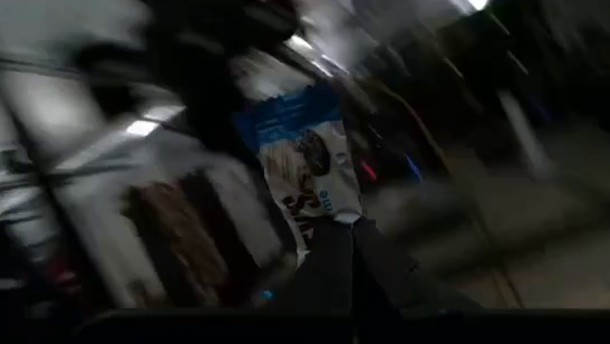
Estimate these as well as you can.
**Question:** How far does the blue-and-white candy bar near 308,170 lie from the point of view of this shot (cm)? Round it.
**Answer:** 11 cm

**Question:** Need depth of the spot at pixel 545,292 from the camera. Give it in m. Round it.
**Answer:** 2.12 m

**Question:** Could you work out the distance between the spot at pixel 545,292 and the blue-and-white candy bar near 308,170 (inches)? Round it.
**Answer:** 102 in

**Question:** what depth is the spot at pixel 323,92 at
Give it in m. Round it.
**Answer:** 0.11 m

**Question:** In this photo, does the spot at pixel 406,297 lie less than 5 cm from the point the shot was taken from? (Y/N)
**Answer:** N

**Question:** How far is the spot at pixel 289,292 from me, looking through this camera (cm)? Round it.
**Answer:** 6 cm

